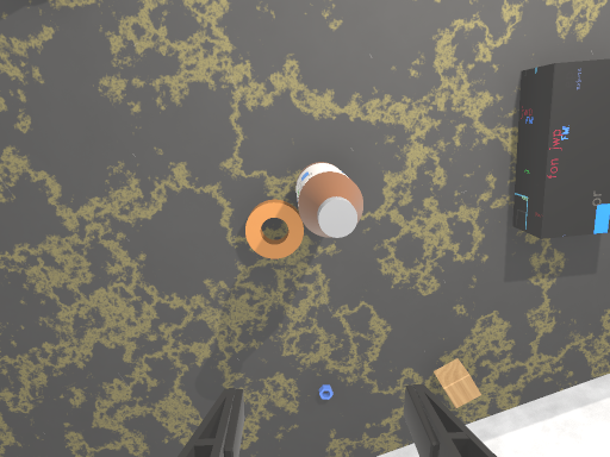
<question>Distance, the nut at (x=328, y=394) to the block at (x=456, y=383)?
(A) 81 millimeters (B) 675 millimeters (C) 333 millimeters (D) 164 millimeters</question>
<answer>D</answer>
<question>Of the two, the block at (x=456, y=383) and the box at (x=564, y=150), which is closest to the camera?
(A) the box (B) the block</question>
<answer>A</answer>
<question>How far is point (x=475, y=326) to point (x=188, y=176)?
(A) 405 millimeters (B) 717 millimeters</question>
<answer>A</answer>
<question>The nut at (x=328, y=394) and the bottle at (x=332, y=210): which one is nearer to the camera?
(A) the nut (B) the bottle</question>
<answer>B</answer>
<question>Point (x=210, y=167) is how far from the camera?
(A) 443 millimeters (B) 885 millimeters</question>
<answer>A</answer>
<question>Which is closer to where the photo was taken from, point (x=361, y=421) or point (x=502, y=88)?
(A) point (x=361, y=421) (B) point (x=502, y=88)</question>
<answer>B</answer>
